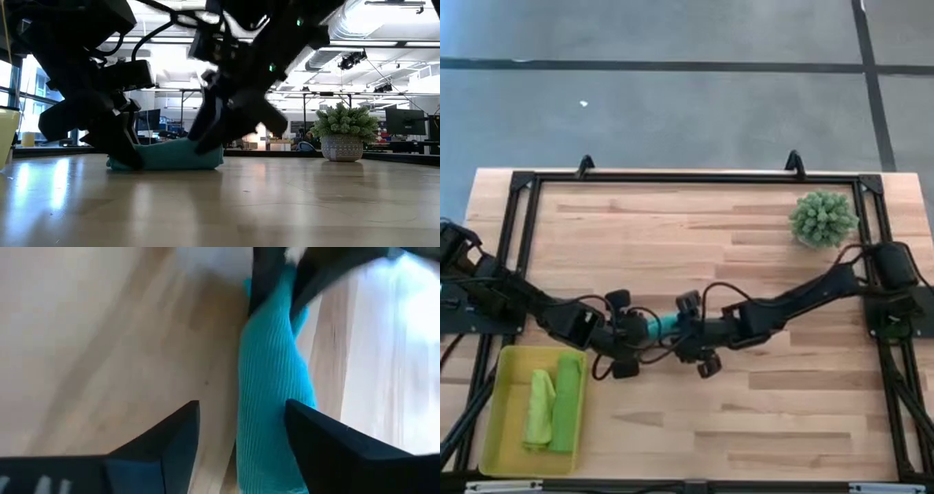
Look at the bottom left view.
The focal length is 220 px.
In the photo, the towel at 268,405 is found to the right of the gripper.
